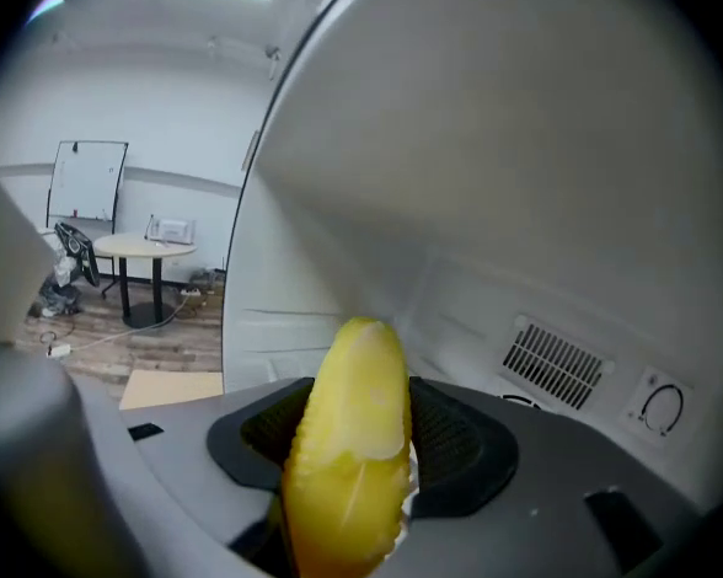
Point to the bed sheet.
Can't see any bed sheet
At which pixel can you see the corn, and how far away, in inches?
(348, 453), 2.5 inches
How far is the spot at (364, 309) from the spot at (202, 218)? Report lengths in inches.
107.8 inches
